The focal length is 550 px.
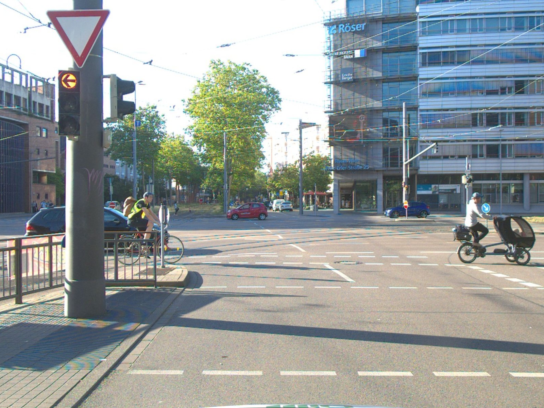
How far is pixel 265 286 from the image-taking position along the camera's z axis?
10.2m

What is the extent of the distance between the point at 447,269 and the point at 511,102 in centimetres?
5226

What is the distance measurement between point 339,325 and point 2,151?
74.9m

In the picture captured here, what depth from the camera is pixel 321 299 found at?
8.85m

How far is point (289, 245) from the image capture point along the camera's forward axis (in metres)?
20.0

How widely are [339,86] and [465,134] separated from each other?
601 inches

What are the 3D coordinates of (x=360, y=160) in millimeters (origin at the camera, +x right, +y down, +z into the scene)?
(10263, -4853, 63611)

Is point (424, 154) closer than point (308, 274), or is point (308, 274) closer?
point (308, 274)

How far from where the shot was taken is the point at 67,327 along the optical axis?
22.6 feet

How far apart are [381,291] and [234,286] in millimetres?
2683

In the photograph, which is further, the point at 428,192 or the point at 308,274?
the point at 428,192

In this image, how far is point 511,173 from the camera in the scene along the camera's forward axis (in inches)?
2365

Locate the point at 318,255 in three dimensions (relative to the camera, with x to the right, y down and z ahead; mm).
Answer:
(1353, 1429, 16002)

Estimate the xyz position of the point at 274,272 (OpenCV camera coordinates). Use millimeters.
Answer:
(60, 1436, 12030)

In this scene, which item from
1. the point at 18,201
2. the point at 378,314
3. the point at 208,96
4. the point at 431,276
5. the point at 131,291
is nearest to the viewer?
the point at 378,314

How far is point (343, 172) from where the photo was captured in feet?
211

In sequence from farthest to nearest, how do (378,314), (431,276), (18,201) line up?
(18,201) → (431,276) → (378,314)

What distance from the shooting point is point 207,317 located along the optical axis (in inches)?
298

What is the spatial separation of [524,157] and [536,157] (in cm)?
130

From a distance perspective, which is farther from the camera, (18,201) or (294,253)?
(18,201)

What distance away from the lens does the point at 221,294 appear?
9.30 meters

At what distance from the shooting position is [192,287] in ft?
33.4

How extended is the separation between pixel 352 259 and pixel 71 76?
31.3 feet
